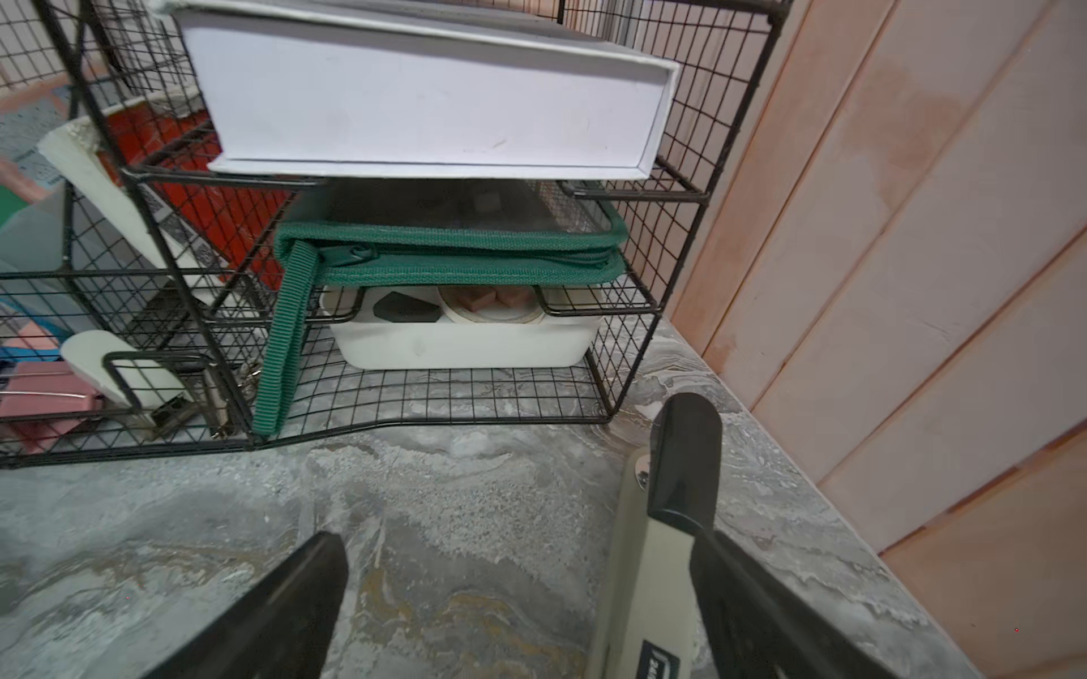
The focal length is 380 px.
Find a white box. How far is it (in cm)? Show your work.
Pixel: (435, 112)
Edge pixels: (199, 86), (675, 92)
Size in pixels = sqrt((675 - 199)^2 + (92 - 86)^2) = 476 px
True size: about 16.8 cm
Depth = focal length * true size / size in pixels = 380 * 16.8 / 476 = 13.4 cm
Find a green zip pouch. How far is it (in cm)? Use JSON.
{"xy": [447, 258], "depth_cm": 19.6}
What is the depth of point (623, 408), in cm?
27.5
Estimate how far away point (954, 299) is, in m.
0.217
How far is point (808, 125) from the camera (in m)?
0.276
